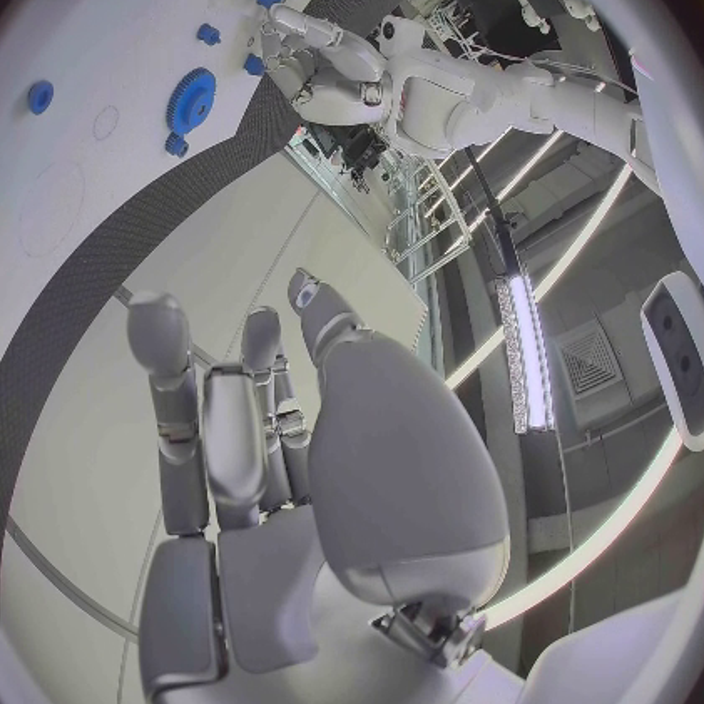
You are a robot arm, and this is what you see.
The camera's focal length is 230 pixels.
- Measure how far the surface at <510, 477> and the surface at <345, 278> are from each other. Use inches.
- ~82.7 inches
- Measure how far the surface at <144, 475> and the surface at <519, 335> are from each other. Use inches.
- ~61.4 inches
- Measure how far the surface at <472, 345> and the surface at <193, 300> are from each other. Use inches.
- ~97.0 inches
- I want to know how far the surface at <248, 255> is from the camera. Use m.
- ~1.165 metres
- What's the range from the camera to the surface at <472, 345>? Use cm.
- ~225.2 centimetres
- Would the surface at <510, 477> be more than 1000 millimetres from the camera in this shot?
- Yes
